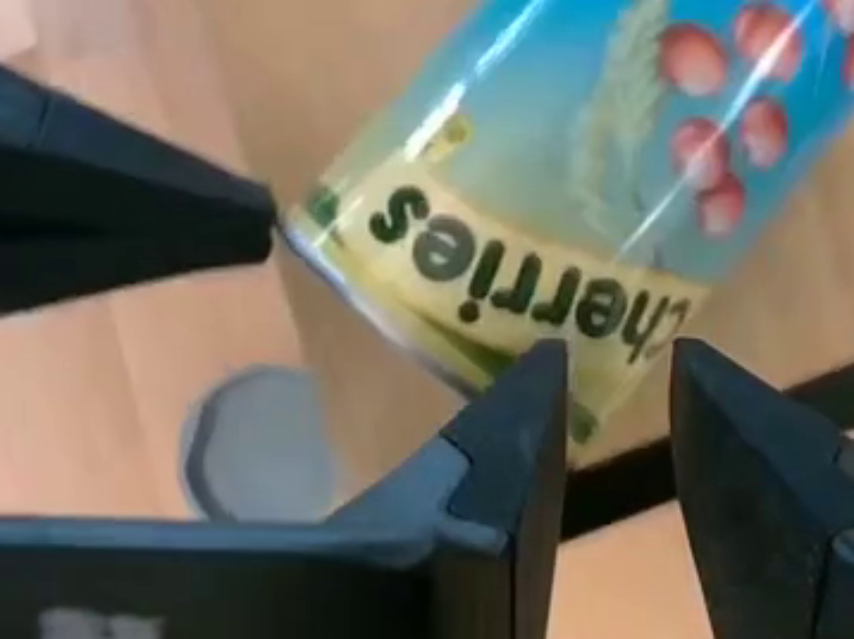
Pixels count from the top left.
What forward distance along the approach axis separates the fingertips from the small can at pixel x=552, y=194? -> approximately 0.013 m
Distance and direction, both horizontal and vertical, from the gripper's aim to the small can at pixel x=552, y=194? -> 0.009 m left, 0.022 m up
